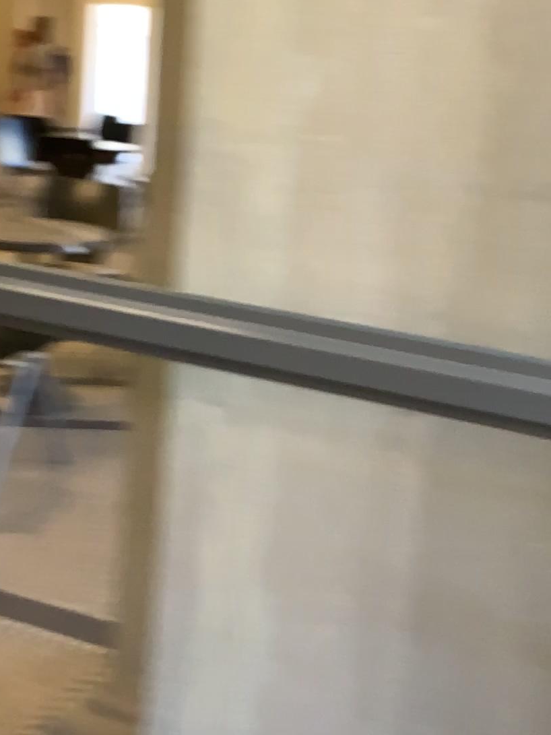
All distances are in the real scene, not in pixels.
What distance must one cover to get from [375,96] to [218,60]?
0.84 ft

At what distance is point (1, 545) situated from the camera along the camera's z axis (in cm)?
327

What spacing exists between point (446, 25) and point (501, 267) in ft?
1.15

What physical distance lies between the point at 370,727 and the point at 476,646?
0.24 metres

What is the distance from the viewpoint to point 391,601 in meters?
1.71

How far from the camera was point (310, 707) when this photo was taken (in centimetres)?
181

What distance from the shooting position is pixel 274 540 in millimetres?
1781

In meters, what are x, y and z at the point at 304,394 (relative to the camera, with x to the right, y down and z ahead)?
(0.05, 0.04, 1.69)

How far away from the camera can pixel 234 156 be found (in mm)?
1655

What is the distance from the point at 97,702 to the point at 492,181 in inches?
52.2

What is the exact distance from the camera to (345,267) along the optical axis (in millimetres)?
1622

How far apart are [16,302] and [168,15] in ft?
2.22

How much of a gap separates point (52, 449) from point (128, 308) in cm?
275

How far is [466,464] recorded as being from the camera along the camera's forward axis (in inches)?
63.3

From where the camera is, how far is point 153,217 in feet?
6.61

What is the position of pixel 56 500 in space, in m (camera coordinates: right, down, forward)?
(-0.70, 0.42, 3.58)

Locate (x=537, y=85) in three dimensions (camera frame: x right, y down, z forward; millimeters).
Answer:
(358, -385, 1451)

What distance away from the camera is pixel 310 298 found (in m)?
1.65
